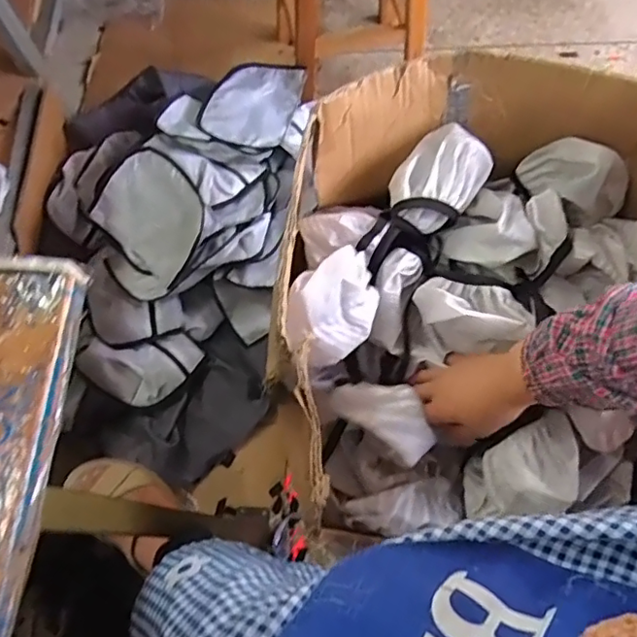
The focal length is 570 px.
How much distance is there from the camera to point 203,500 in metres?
0.934

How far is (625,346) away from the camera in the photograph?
39.8 centimetres

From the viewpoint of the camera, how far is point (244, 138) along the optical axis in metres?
1.001

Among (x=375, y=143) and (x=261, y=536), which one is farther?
(x=261, y=536)

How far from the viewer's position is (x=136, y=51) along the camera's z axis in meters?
1.374

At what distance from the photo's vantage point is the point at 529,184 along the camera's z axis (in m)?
0.663

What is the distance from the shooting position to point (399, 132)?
63.3 centimetres

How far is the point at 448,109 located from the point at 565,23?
88.1cm

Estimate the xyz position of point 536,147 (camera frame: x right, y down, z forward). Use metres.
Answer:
(0.248, -0.195, 0.651)

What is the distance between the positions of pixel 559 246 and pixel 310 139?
10.99 inches

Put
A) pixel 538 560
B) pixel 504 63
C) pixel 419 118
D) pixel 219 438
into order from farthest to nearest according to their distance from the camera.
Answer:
pixel 219 438
pixel 419 118
pixel 504 63
pixel 538 560

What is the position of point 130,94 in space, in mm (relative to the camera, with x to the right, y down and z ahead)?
(-390, -465, 1187)

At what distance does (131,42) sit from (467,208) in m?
1.087

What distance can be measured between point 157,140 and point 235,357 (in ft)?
1.339

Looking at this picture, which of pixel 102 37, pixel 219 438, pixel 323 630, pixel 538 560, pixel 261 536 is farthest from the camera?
pixel 102 37

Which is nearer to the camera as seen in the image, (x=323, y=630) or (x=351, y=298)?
(x=323, y=630)

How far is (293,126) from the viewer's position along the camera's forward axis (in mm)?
1052

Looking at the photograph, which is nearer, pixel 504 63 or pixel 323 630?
pixel 323 630

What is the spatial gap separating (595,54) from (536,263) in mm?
908

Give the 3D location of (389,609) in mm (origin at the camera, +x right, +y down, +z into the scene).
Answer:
(38, 157, 308)

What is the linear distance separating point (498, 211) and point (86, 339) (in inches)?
28.70

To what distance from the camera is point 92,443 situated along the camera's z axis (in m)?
0.972

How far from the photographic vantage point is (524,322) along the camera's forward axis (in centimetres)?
55.5
